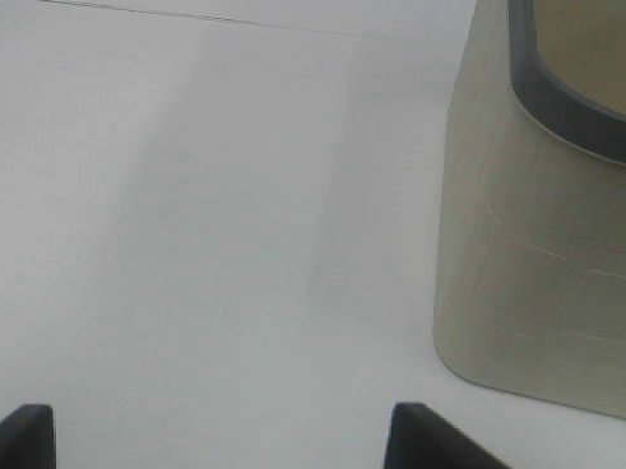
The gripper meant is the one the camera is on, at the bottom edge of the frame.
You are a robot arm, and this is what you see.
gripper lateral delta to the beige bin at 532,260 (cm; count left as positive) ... -15.7
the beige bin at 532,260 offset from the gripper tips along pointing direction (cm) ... 19.3
